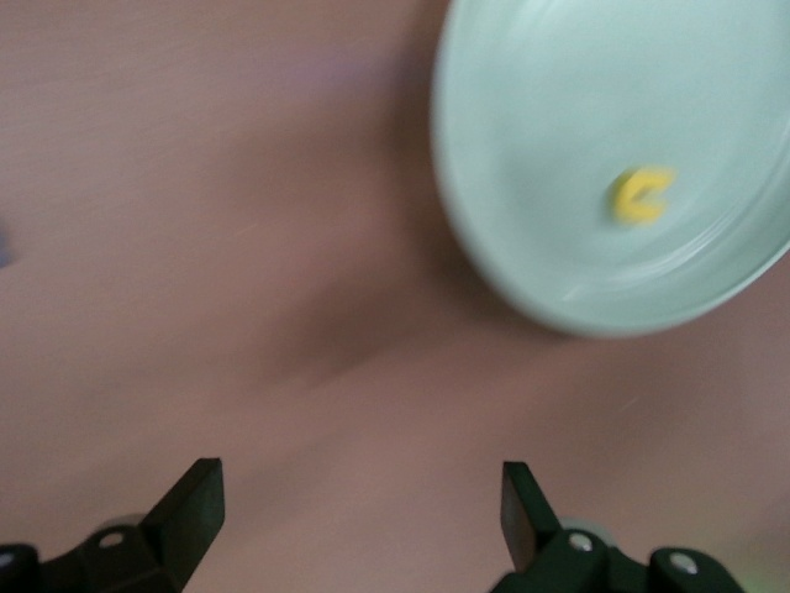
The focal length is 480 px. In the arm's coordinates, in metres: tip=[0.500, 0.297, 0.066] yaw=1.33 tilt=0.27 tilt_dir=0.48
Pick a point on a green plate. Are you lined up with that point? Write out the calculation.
Green plate: at (561, 95)
Where the gripper would land: (348, 378)
Offset right in the picture ≈ 0.092 m
Offset up in the picture ≈ 0.127 m
Picture right, in the arm's axes = (cos(yaw), sin(yaw)) = (cos(1.33), sin(1.33)) = (0.238, 0.971)
Picture up, in the arm's axes = (-sin(yaw), cos(yaw)) = (-0.971, 0.238)
Move = offset right × picture right + offset up × picture up = 0.092 × (0.238, 0.971) + 0.127 × (-0.971, 0.238) = (-0.101, 0.120) m
Target = tip + move = (0.500, 0.297) + (-0.101, 0.120) = (0.399, 0.417) m
Distance to move = √((-0.101)² + 0.120²) = 0.157 m
Lined up (within 0.02 m)? 0.157 ≥ 0.02, so no
